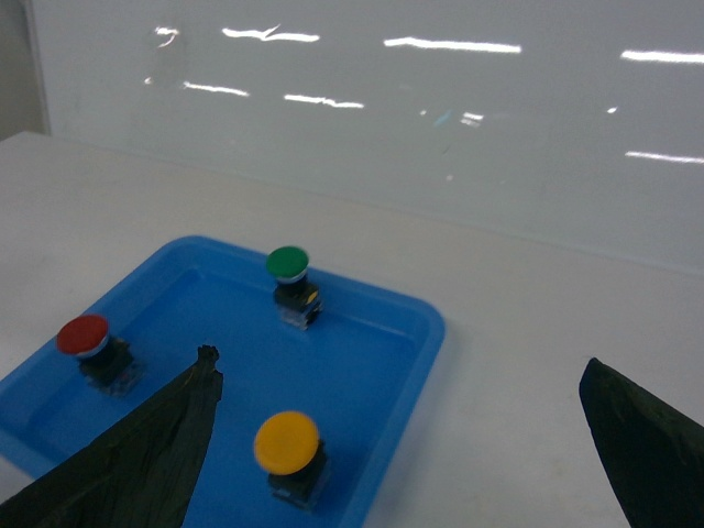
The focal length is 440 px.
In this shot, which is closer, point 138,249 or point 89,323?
point 89,323

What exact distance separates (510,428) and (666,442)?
28.6 centimetres

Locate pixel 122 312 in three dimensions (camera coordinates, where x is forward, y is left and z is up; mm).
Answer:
(443, 237, -39)

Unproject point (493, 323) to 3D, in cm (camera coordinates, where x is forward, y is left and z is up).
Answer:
(41.5, -12.7, -4.7)

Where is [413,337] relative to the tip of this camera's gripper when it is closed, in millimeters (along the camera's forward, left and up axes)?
(301, -41, -34)

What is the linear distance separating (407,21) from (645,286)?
0.382 meters

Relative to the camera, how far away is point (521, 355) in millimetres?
387

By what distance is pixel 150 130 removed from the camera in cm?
72.5

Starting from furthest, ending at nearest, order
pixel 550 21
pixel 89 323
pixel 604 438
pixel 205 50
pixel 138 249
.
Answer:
pixel 205 50, pixel 138 249, pixel 550 21, pixel 89 323, pixel 604 438

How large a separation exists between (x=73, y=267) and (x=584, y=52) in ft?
2.021

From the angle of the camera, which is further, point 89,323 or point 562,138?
point 562,138

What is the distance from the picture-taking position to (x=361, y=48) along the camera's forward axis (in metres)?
0.527

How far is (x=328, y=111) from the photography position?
0.572 metres

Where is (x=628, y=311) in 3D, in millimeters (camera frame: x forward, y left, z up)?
(418, -258, -35)

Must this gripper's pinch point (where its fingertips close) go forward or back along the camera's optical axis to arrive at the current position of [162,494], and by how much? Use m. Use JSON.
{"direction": "back", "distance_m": 0.024}

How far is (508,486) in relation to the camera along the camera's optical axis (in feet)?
1.013

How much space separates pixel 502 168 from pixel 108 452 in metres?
0.502

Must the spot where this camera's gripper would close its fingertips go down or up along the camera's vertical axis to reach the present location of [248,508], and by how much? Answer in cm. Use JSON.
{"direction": "down", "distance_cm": 13.9}

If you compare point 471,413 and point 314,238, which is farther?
point 314,238

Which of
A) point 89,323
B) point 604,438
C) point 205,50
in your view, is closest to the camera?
point 604,438

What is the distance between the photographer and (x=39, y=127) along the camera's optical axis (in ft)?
2.784

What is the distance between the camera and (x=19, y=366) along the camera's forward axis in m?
0.380

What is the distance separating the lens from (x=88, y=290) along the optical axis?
49.7 centimetres

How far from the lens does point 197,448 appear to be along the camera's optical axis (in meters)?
0.089

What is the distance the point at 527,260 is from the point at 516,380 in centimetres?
16.0

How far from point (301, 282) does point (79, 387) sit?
0.220 metres

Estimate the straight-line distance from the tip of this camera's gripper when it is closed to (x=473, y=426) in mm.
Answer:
272
